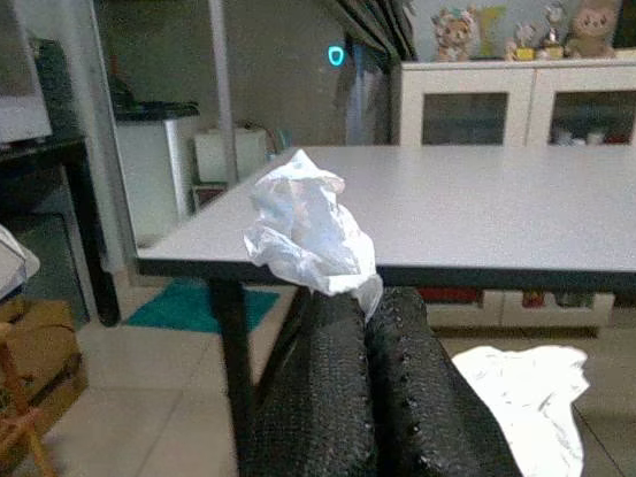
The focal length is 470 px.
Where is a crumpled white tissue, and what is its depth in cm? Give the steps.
Pixel: (306, 229)
Opposite edges: (251, 194), (374, 255)
Size in pixels = sqrt((374 - 251)^2 + (255 - 194)^2) = 137 px
True size: about 2.7 cm
Distance = focal length * true size / size in pixels = 470 * 2.7 / 137 = 9.3 cm
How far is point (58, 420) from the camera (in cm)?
118.2
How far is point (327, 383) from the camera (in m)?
0.062
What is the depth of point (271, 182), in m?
0.091
